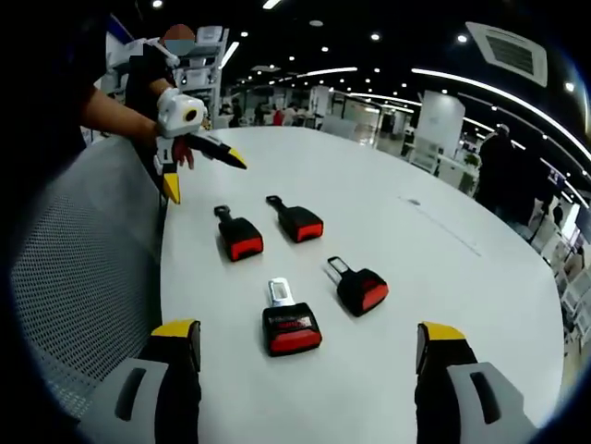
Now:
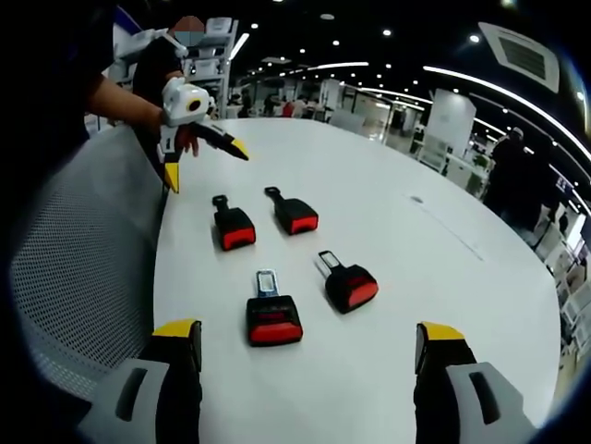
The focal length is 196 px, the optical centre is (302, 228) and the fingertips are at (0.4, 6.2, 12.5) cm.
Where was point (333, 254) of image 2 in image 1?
[342, 260]
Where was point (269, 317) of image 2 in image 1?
[287, 325]
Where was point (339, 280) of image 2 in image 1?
[350, 285]
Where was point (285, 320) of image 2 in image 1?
[304, 327]
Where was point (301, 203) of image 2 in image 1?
[305, 211]
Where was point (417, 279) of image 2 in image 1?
[422, 280]
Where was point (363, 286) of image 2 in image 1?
[374, 289]
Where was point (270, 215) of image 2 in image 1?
[274, 224]
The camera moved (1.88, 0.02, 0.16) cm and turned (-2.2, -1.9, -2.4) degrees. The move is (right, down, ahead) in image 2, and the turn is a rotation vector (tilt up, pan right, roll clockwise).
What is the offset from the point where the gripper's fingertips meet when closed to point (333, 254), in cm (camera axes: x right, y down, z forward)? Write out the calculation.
Match in image 1: (342, 260)
Lens distortion: small
With the camera's turn undone = (342, 260) rotated by (2.2, 1.9, 2.4) degrees = (347, 254)
Shift in x = 347 − 333 = 14 px
Pixels from centre = 347 − 302 = 45 px
Depth = (focal length × move right − pixels from centre × move ahead) ÷ shift = (196 × 1.88 − 45 × 0.16) ÷ 14 = (368.48 − 7.2) ÷ 14 = 361.28 ÷ 14 = 25.8 cm
Right of the camera = (x − centre x) × depth ÷ focal length = (333 − 302) × 25.8 ÷ 196 = 4.1 cm
Down from the camera = (y − centre y) × depth ÷ focal length = (254 − 228) × 25.8 ÷ 196 = 3.4 cm
From the fingertips = (right, down, depth) − fingertips = (4.1, 3.4, 25.8) − (0.4, 6.2, 12.5) = (3.7, -2.8, 13.3) cm
If I closed now, would that point be between the fingertips? no
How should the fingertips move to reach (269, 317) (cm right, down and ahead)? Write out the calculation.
Match in image 1: (287, 325)
Lens distortion: small
With the camera's turn undone = (287, 325) rotated by (2.2, 1.9, 2.4) degrees = (290, 315)
Shift in x = 290 − 269 = 21 px
Pixels from centre = 290 − 302 = -12 px
Depth = (focal length × move right − pixels from centre × move ahead) ÷ shift = (196 × 1.88 − (-12) × 0.16) ÷ 21 = (368.48 − (-1.92)) ÷ 21 = 370.4 ÷ 21 = 17.6 cm
Right of the camera ≈ -3.2 cm
Down from the camera ≈ 8.7 cm
From the fingertips = (right, down, depth) − fingertips = (-3.2, 8.7, 17.6) − (0.4, 6.2, 12.5) = (-3.6, 2.5, 5.1) cm
If I closed now, would that point be between the fingertips? no
